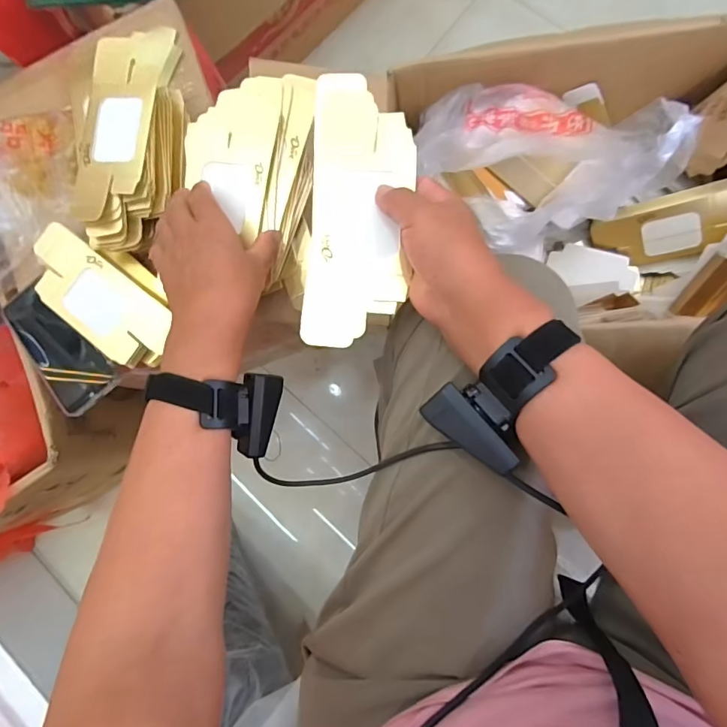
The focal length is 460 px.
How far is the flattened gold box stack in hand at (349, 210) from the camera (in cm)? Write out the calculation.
Edge pixels: (361, 74), (343, 348)
Actual size ~ 22.3 cm
Apparent size = sqrt((361 - 343)**2 + (348 - 74)**2) = 275 px
Depth = focal length * actual size / apparent size = 460 * 22.3 / 275 = 37.3 cm
